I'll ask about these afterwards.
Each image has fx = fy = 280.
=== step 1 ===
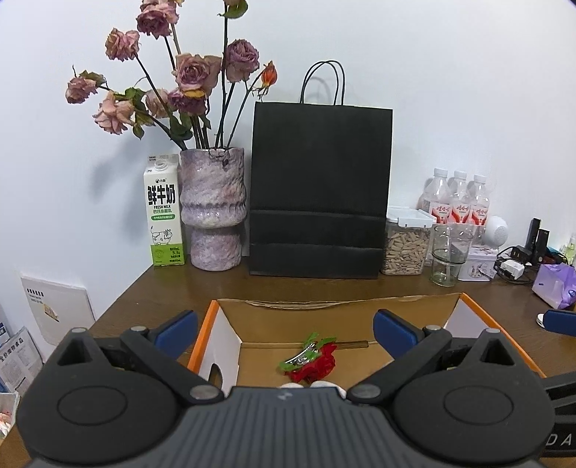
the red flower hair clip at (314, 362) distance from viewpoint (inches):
10
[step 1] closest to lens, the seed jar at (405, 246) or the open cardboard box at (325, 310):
open cardboard box
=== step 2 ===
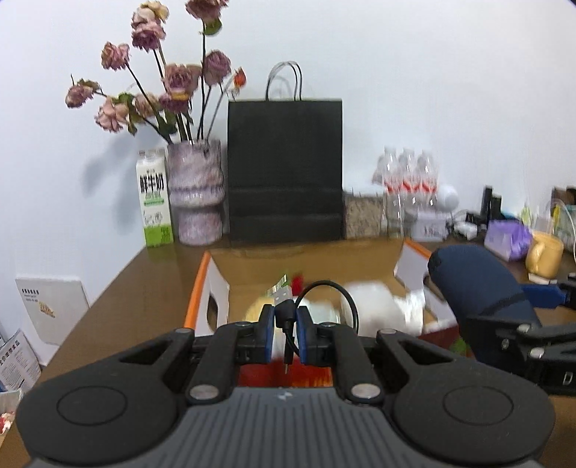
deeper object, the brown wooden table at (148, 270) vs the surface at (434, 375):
brown wooden table at (148, 270)
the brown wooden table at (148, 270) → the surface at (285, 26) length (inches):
26
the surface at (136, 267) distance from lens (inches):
20
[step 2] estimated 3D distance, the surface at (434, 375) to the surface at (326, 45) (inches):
30
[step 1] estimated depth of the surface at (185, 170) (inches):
19
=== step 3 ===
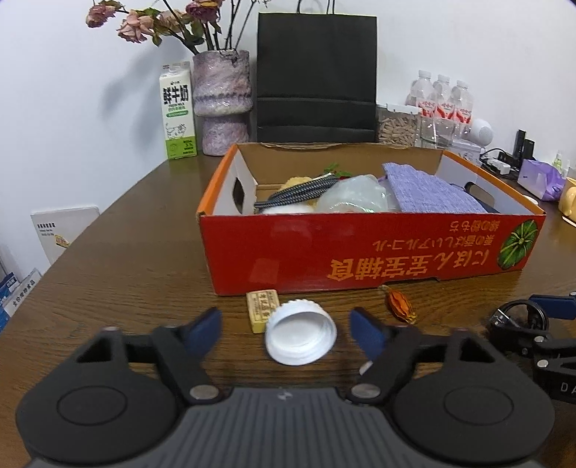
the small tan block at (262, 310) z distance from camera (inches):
7
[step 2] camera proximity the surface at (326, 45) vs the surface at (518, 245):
surface at (518, 245)
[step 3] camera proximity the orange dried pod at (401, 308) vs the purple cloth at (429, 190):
orange dried pod
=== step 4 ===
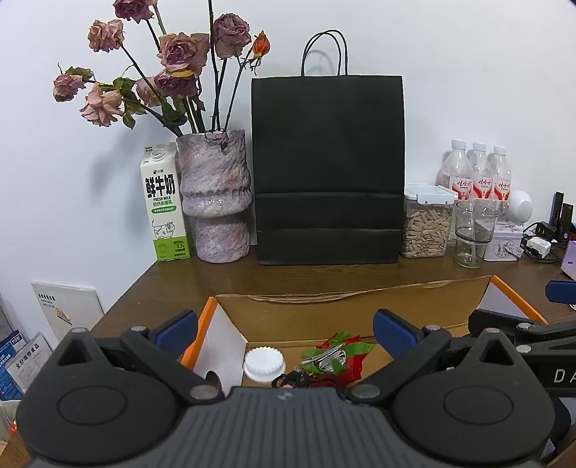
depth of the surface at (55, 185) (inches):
23
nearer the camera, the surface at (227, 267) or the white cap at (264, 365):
white cap at (264, 365)
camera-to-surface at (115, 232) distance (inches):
25
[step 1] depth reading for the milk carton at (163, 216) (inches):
20
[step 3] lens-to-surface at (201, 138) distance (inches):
25
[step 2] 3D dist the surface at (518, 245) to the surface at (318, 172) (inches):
21
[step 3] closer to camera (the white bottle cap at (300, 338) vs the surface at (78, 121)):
white bottle cap at (300, 338)
